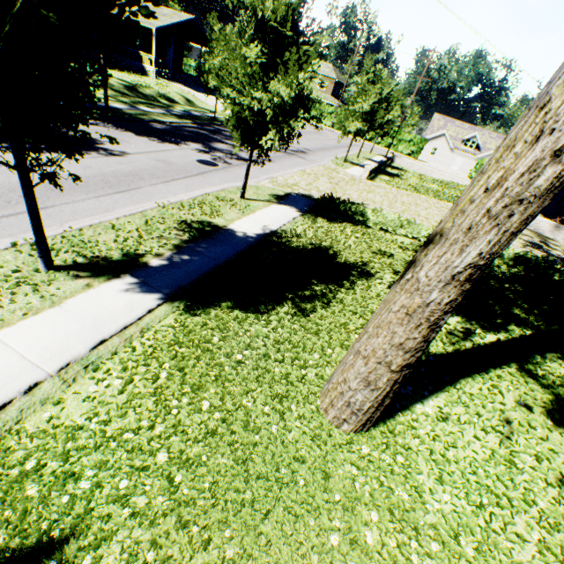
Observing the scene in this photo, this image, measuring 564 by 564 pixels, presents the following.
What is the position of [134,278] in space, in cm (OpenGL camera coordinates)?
(-302, 8, -576)

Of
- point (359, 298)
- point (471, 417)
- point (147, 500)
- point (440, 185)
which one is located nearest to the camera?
point (147, 500)

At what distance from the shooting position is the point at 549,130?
1969 mm

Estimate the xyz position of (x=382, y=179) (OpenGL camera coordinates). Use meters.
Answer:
(8.57, 8.71, -23.94)

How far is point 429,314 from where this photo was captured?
111 inches

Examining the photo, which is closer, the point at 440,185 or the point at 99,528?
the point at 99,528

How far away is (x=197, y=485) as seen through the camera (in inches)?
122

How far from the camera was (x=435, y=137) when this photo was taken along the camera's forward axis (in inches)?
2144

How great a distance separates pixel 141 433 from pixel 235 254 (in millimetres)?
4900

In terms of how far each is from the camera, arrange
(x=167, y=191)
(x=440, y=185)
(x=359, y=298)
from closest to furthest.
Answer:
(x=359, y=298) < (x=167, y=191) < (x=440, y=185)

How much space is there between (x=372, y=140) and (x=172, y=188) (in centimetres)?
4933

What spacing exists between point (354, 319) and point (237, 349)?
2696 millimetres

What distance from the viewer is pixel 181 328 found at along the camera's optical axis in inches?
198

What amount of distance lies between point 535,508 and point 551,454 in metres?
1.03

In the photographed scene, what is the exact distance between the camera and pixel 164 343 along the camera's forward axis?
15.3 feet

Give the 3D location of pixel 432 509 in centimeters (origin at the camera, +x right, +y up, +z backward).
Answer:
(176, -267, -330)

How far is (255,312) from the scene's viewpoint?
5820 millimetres

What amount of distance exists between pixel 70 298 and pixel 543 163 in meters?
6.36

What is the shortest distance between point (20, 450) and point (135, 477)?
1.29 m

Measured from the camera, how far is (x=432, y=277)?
2.70 m

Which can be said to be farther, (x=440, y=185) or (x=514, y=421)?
(x=440, y=185)

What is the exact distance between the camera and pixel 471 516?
3.27 metres

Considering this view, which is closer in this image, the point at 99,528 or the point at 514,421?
the point at 99,528
